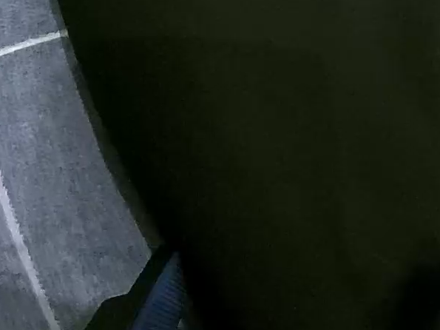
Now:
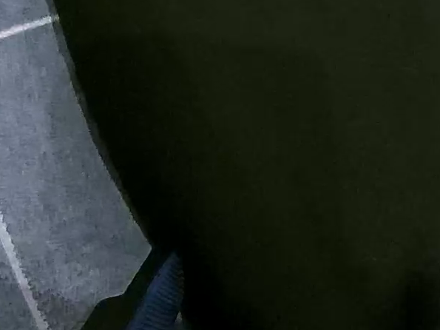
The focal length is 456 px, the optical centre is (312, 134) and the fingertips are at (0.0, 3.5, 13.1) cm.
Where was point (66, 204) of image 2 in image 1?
[82, 217]
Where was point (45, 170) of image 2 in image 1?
[61, 184]
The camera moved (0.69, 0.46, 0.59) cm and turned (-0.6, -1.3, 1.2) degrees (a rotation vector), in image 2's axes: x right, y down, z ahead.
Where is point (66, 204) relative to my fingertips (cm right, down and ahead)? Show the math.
In image 1: (82, 217)
Lens distortion: too large to triangulate
Depth by eye ≈ 12.2 cm
Right of the camera ≈ -7.4 cm
Down from the camera ≈ 2.1 cm
Offset = (right, down, depth) − fingertips = (-7.4, 2.1, 12.2) − (0.0, 3.5, 13.1) = (-7.4, -1.4, -0.9) cm
Would the fingertips close on that exact spot? no
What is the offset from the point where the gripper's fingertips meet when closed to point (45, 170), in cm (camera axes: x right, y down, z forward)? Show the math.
In image 1: (61, 184)
Lens distortion: too large to triangulate
Depth by eye ≈ 12.2 cm
Right of the camera ≈ -8.2 cm
Down from the camera ≈ 1.1 cm
Offset = (right, down, depth) − fingertips = (-8.2, 1.1, 12.2) − (0.0, 3.5, 13.1) = (-8.2, -2.4, -0.9) cm
Would the fingertips close on that exact spot? no
